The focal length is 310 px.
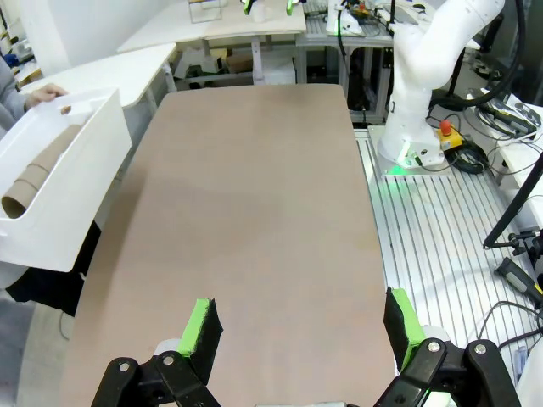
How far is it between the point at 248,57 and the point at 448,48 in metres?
2.347

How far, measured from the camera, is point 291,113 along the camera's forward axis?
0.861m

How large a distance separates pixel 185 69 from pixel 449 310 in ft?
8.582

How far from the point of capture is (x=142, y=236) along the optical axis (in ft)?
2.040

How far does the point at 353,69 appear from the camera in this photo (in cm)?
216.0

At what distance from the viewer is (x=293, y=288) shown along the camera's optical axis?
20.89 inches

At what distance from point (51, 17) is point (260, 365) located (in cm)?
204.8

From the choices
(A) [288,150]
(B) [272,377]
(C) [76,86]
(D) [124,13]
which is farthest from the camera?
(D) [124,13]

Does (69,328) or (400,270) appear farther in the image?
(69,328)

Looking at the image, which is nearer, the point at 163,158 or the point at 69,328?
the point at 163,158

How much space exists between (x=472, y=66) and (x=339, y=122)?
3.814m

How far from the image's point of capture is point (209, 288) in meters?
0.540

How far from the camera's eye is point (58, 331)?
1350mm

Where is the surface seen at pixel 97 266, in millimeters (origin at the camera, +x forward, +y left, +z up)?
(578, 377, -121)

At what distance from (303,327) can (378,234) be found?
36.6cm

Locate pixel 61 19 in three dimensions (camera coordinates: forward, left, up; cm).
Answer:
(128.5, 128.8, 116.4)

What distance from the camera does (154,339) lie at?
0.480m

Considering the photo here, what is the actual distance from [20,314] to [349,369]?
6.636ft

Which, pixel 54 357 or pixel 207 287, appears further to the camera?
pixel 54 357

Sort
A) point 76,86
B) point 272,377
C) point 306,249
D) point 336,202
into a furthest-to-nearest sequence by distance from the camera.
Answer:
point 76,86 → point 336,202 → point 306,249 → point 272,377

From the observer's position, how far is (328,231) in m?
0.601

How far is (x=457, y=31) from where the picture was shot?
20.14 inches

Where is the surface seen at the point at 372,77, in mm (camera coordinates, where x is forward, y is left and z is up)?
(2114, -760, 1009)
